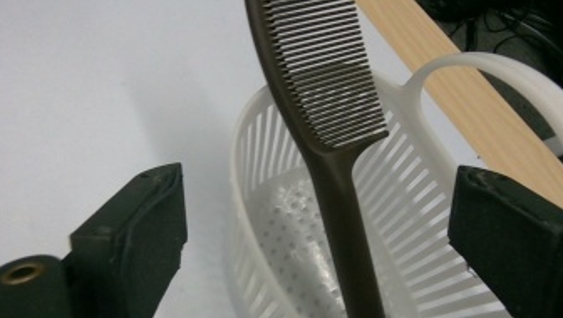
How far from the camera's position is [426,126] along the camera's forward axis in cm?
16.1

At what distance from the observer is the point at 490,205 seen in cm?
8.2

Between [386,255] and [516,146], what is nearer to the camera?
[386,255]

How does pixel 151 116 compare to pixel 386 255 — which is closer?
pixel 386 255

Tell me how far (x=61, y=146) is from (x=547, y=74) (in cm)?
165.9

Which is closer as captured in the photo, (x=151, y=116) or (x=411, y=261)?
(x=411, y=261)

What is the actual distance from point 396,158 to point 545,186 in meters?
0.186

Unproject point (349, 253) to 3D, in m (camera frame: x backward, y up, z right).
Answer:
(-0.152, -0.040, 0.028)

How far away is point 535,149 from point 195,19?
0.312 metres

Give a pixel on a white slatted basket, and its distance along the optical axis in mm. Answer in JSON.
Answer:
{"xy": [268, 240], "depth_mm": 214}

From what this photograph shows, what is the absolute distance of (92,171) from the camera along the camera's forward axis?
0.224 m

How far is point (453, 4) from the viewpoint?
1.333 metres

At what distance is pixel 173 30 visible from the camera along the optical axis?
0.298 m

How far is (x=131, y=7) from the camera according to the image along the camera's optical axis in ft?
0.996

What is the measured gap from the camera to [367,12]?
1.161 ft

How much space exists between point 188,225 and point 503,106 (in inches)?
11.74

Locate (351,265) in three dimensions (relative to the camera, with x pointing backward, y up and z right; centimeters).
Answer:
(-15.1, -4.4, 2.9)

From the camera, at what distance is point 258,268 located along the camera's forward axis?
0.115 metres

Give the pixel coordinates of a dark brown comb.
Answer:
(327, 106)
